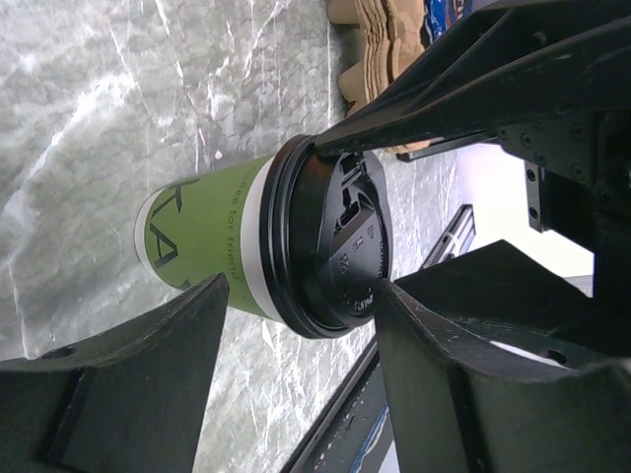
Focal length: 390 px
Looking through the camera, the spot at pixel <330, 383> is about 380 mm away.
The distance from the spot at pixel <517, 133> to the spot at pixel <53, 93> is 208 mm.
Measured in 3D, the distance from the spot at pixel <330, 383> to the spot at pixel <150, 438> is 318 mm.
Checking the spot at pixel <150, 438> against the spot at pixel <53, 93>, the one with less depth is the spot at pixel <150, 438>.
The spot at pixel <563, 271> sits 801 mm from the camera.
